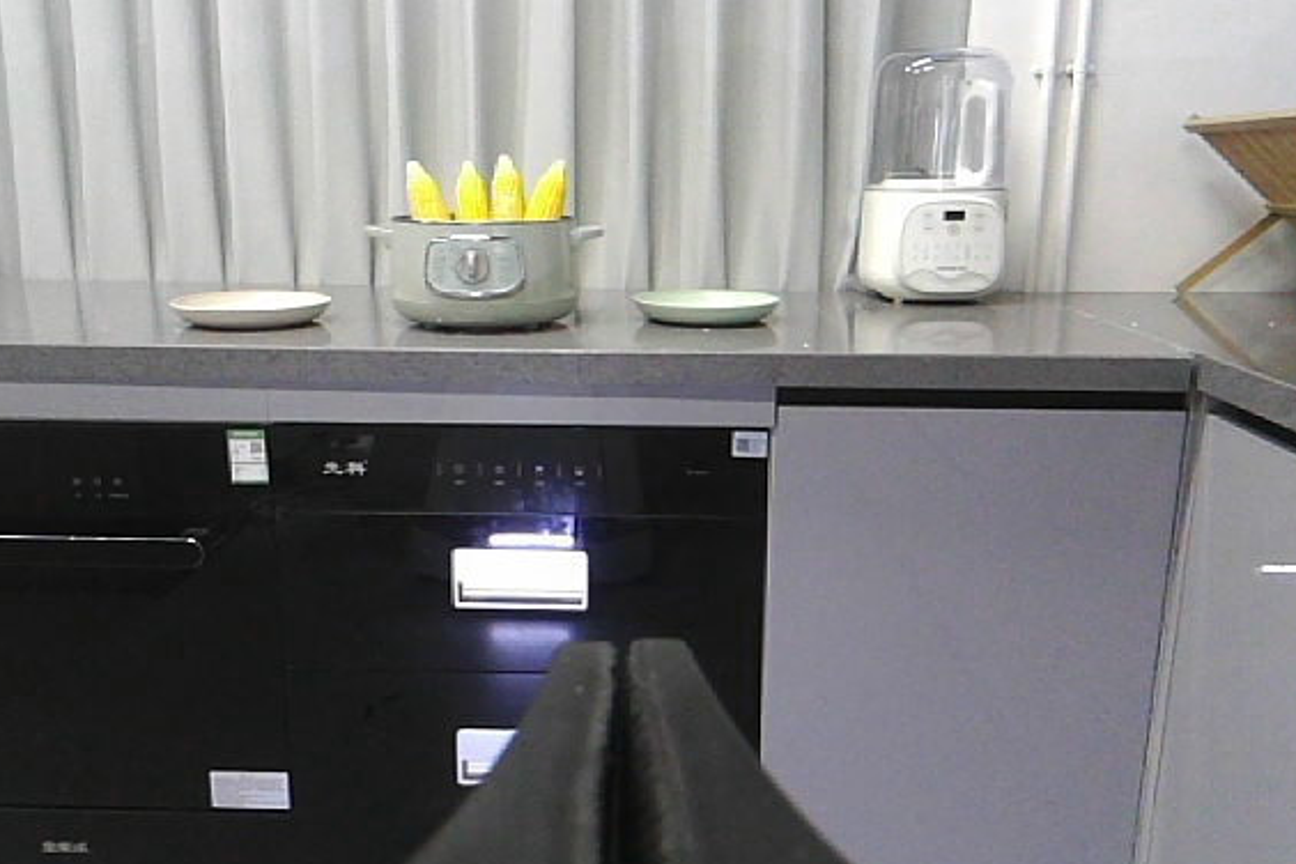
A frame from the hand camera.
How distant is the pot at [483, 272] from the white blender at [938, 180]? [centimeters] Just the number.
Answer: 73.3
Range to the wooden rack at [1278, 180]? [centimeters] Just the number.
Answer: 166.4
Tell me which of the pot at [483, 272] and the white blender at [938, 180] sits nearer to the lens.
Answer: pot
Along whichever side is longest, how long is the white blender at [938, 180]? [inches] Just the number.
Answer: 14.2
